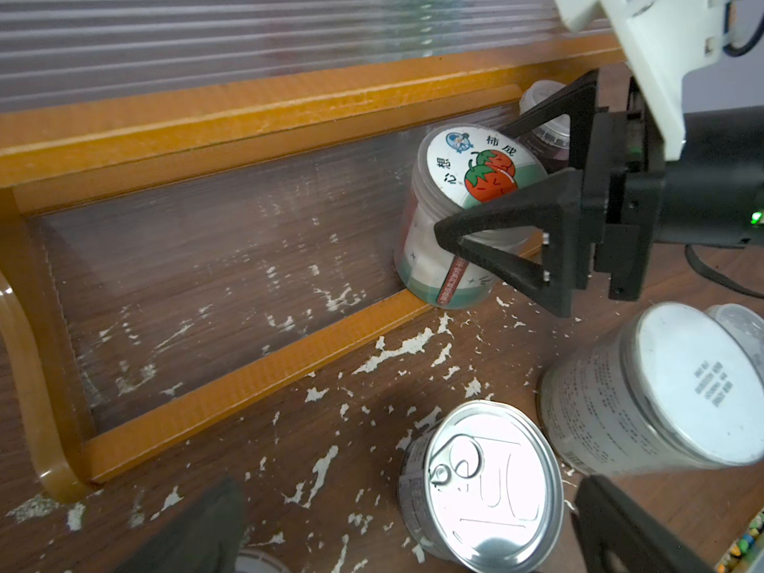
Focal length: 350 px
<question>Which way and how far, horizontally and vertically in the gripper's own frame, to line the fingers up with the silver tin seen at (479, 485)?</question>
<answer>1.5 inches to the right and 2.8 inches down</answer>
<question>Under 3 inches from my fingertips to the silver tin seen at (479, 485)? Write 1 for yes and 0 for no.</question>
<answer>0</answer>
